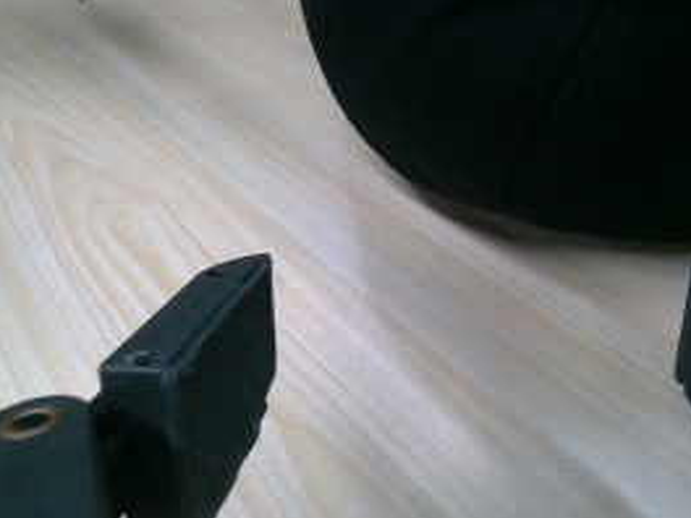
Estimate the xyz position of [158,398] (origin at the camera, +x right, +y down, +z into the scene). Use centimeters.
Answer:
(-2.0, 1.5, 6.4)

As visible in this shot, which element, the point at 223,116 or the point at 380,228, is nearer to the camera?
the point at 380,228

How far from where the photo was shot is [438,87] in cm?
12.9

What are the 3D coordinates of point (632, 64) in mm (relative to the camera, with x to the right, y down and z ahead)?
(56, -38, 104)

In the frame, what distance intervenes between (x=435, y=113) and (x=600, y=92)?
3.9 cm

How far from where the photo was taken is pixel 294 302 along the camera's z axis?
0.166 meters

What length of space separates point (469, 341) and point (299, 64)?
0.159m

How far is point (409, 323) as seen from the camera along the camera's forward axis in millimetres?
153

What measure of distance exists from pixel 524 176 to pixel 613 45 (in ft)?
0.123

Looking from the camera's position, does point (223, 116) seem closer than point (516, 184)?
No

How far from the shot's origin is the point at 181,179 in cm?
21.4

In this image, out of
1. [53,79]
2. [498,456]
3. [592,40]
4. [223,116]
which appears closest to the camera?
[592,40]

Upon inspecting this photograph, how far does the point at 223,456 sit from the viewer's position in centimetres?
7.5

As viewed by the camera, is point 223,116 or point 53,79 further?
point 53,79

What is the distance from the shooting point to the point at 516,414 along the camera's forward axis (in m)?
0.130

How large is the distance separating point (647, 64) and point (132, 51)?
0.254 meters

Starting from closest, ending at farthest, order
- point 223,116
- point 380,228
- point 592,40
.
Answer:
point 592,40, point 380,228, point 223,116

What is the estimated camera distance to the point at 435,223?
0.173 meters

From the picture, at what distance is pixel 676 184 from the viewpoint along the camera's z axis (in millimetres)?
123

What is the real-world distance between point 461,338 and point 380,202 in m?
0.058

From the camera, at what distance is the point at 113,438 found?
0.214ft

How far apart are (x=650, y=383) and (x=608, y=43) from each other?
0.078 metres

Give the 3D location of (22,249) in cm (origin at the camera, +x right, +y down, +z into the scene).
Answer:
(-10.8, -0.3, 20.6)
